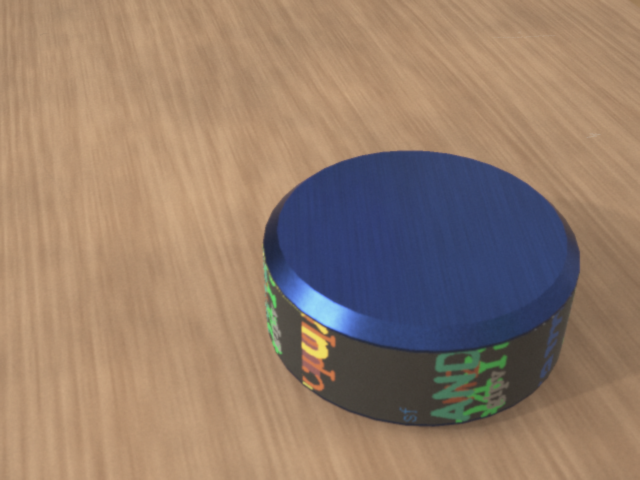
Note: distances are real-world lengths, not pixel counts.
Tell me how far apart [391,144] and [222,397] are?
0.454 feet

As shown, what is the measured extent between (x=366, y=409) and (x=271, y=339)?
3.7cm

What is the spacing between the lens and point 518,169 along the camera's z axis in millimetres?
318

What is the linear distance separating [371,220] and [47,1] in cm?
28.1

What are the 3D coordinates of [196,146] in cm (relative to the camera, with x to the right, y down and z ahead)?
(-4.7, -3.6, 33.1)

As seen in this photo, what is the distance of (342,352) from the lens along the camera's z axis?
8.28 inches

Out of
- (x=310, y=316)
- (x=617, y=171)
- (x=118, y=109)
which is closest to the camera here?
(x=310, y=316)

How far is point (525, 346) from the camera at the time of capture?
0.210 m

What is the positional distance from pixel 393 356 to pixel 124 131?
179mm

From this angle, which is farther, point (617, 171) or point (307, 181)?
point (617, 171)

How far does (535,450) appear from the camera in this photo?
217 millimetres

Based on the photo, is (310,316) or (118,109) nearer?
(310,316)

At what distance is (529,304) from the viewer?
209mm

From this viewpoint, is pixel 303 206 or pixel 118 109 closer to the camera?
pixel 303 206

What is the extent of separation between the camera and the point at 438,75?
1.235 ft

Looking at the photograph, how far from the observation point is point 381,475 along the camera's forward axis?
21.1 cm

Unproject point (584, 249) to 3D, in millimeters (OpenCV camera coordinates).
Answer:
(86, 3, 281)

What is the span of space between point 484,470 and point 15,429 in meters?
0.119

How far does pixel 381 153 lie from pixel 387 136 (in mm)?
77

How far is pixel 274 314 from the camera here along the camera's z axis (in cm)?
22.9

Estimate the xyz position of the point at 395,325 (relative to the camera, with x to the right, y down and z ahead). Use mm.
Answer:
(18, 20, 203)

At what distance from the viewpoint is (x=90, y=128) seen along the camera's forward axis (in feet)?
1.120

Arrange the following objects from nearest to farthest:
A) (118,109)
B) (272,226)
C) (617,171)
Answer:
(272,226)
(617,171)
(118,109)
